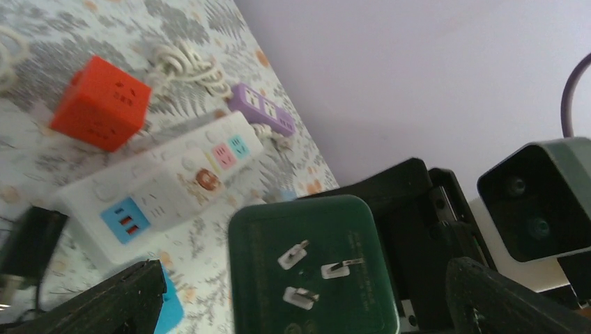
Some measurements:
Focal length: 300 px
> What's the z-distance of the white power strip from the camera?
269 millimetres
> Would you say the black plug is less than 330 millimetres from the gripper's fingertips?
Yes
> left or right for the white power strip
Left
